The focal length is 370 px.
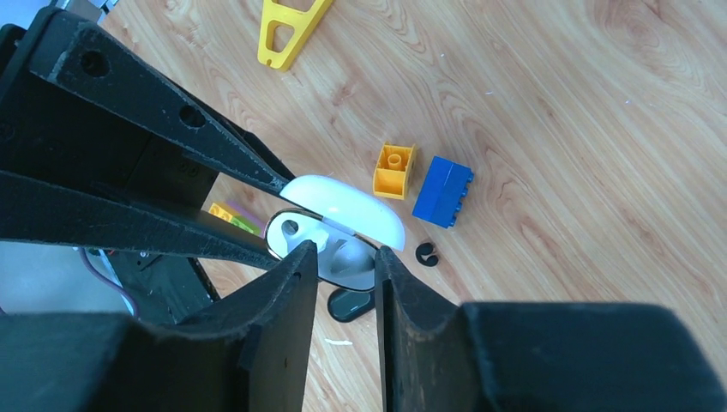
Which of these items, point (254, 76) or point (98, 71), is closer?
point (98, 71)

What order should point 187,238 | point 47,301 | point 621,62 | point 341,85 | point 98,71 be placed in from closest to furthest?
point 98,71, point 187,238, point 621,62, point 341,85, point 47,301

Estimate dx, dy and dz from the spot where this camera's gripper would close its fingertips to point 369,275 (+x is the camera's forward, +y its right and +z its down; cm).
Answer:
(0.8, 1.0, 1.2)

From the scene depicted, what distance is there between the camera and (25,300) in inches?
23.08

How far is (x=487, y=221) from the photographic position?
0.39 m

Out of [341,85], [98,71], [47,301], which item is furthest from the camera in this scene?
[47,301]

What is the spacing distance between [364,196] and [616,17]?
362mm

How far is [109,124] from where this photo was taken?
0.441 ft

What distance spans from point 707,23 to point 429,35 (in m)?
0.25

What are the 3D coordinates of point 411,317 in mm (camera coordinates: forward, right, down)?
(71, 10, 22)

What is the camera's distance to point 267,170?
0.15 m

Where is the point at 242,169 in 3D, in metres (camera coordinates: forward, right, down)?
(0.146, -0.047, -0.014)

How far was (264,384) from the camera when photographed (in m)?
0.07

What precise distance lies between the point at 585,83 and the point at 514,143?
8.6 centimetres

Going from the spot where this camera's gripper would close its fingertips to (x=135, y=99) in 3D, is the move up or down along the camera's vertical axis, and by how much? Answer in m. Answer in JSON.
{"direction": "up", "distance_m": 0.052}

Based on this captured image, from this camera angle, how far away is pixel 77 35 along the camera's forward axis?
0.10m

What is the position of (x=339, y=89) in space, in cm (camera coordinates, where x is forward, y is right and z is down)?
(42.7, -2.4, -13.2)

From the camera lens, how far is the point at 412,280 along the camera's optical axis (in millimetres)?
100

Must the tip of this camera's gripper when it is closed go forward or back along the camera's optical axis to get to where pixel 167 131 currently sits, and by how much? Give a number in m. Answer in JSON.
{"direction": "back", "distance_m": 0.019}

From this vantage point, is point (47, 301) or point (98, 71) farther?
point (47, 301)

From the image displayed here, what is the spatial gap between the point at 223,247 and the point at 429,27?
1.145 ft

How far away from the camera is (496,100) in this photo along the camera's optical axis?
0.38 meters

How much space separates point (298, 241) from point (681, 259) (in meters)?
0.38

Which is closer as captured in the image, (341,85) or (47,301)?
(341,85)

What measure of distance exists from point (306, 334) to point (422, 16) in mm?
383

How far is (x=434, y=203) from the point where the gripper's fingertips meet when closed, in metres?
0.24

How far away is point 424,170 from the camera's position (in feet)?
1.32
